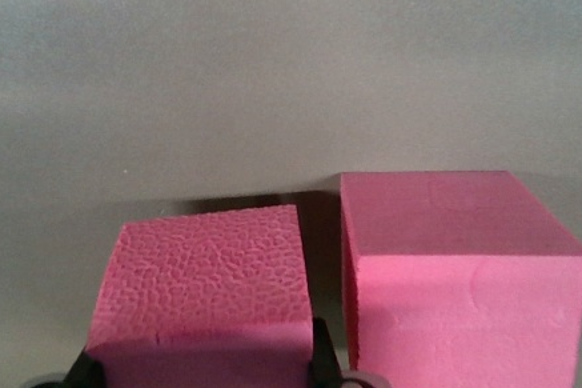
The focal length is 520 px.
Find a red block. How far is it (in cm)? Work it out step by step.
Location: (204, 295)
Opposite edges: (88, 337), (310, 337)
Apparent size = 310 - 88 = 222 px
True size ~ 5.7 cm
Distance from the camera = focal length * true size / apparent size = 520 * 5.7 / 222 = 13.4 cm
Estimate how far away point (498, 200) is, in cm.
16.3
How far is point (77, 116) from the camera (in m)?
0.196
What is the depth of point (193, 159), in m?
0.196
